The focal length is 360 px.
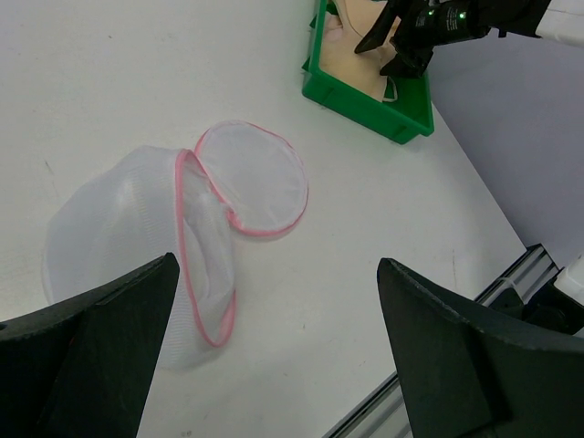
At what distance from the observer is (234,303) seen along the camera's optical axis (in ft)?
1.244

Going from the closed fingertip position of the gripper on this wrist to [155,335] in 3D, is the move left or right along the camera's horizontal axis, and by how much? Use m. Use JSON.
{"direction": "left", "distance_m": 0.042}

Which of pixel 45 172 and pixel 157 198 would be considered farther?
pixel 45 172

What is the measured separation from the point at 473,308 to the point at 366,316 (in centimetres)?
40.1

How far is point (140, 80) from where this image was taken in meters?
0.457

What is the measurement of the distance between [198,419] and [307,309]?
16.8 cm

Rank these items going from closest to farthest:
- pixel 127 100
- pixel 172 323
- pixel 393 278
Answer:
1. pixel 393 278
2. pixel 172 323
3. pixel 127 100

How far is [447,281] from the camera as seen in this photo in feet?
1.884

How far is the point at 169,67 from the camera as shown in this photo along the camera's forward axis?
1.597 feet

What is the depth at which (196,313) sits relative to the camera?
0.281m

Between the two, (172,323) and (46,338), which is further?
(172,323)

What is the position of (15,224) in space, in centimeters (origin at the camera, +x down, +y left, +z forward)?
(0.2, 25.8, 33.2)

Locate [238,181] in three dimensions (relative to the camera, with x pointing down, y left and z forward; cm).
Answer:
(-5.1, 6.7, 45.8)

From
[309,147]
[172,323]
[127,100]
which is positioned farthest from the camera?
[309,147]

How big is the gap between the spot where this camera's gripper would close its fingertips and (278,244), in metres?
0.307

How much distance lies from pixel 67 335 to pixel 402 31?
0.617m

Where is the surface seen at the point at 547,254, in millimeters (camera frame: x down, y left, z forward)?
(69, -542, 747)

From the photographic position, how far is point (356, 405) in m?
0.417

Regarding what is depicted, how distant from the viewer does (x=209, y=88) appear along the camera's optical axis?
19.84 inches

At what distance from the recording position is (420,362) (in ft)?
0.335

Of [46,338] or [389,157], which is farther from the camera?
[389,157]

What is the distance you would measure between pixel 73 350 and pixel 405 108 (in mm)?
718

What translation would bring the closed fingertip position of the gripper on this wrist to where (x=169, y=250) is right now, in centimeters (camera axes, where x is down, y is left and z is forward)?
(0.6, 9.2, 13.7)

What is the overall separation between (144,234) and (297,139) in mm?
309

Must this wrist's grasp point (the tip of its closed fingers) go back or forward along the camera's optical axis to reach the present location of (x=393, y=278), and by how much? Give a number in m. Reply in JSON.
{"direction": "back", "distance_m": 0.020}

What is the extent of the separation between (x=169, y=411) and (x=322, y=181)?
353mm

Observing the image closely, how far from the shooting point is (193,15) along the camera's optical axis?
21.52 inches
